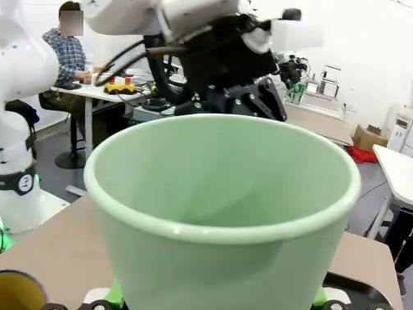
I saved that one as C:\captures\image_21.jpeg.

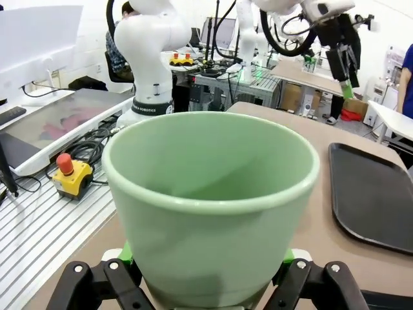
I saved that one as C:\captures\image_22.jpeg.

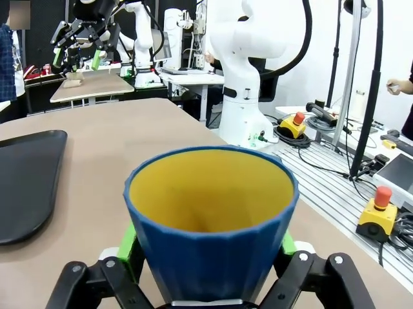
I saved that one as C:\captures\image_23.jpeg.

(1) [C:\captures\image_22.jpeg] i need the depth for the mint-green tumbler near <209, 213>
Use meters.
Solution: 0.06
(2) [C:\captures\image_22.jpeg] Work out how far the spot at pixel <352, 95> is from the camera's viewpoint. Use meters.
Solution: 0.39
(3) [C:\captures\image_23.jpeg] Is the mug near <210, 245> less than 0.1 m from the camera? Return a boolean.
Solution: True
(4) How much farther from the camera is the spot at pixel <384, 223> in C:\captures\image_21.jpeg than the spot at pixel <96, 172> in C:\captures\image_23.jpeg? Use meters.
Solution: 1.71
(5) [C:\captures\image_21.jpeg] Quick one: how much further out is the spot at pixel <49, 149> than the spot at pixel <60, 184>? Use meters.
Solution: 0.56
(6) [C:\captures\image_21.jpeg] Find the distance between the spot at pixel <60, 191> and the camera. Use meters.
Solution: 2.11
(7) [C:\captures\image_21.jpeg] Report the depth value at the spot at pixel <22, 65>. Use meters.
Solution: 0.47
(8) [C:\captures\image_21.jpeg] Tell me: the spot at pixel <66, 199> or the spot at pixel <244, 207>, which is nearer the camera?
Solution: spot at pixel <244, 207>
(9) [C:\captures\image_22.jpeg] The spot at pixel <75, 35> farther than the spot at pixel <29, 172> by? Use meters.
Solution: 0.50
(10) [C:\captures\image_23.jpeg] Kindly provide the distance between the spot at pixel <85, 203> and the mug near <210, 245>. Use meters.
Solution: 0.25
